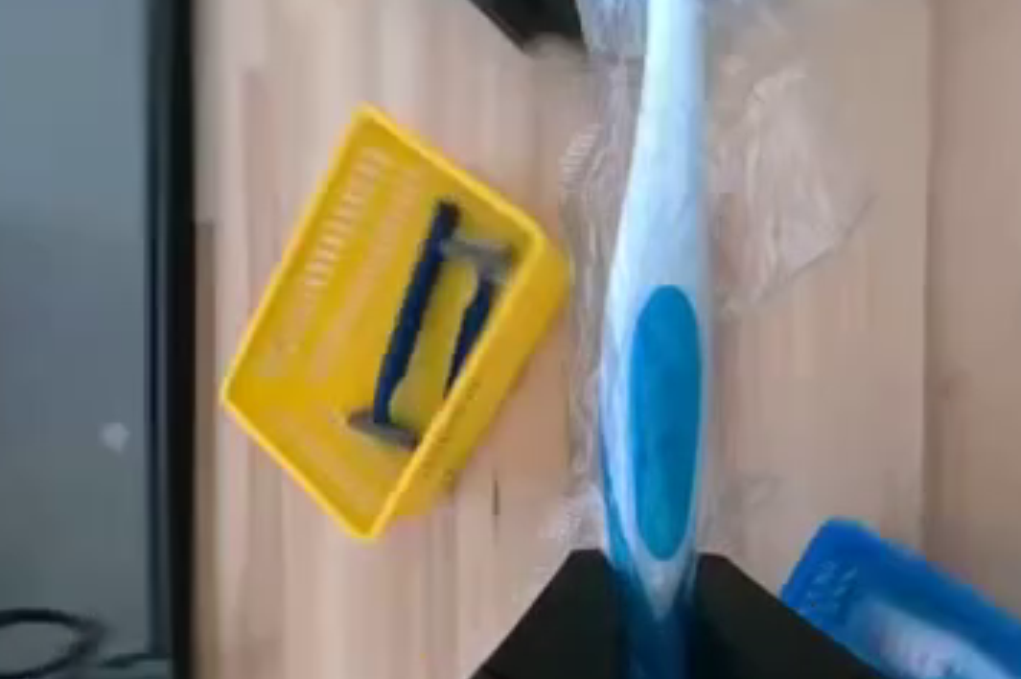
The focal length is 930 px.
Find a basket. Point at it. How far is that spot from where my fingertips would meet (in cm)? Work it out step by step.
Where the fingertips would meet: at (652, 606), depth ≈ 11.0 cm
Basket: at (312, 349), depth ≈ 44.4 cm
Ahead = object depth - fingertip depth = 44.4 - 11.0 = 33.4 cm
Right of the fingertips ≈ -13.1 cm
Down from the fingertips ≈ -6.4 cm
Straight-line distance = √(ahead² + right² + down²) = √(33.4² + (-13.1)² + (-6.4)²) = 36.4 cm
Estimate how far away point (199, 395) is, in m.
0.514
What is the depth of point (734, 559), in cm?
37.0
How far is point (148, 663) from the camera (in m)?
0.512
